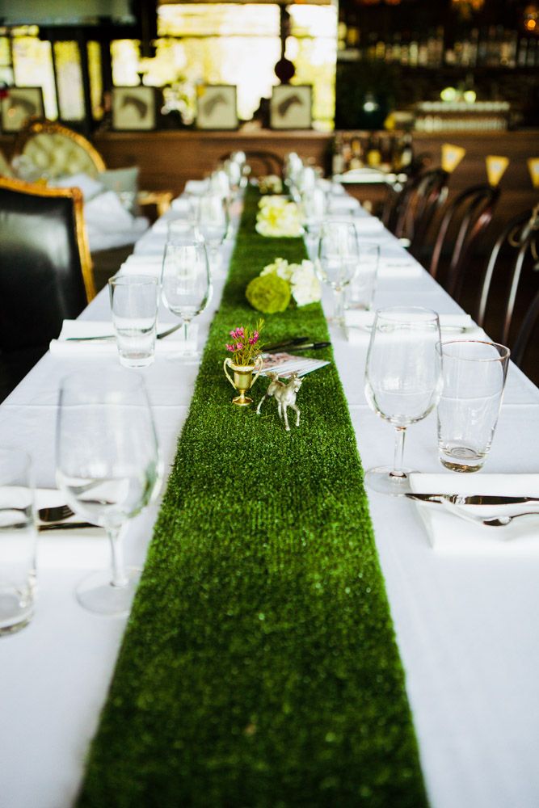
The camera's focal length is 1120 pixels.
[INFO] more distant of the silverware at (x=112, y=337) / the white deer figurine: silverware
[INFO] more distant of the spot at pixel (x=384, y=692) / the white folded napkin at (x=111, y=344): white folded napkin at (x=111, y=344)
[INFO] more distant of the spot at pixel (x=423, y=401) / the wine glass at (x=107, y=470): spot at pixel (x=423, y=401)
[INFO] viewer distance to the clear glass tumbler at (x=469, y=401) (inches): 45
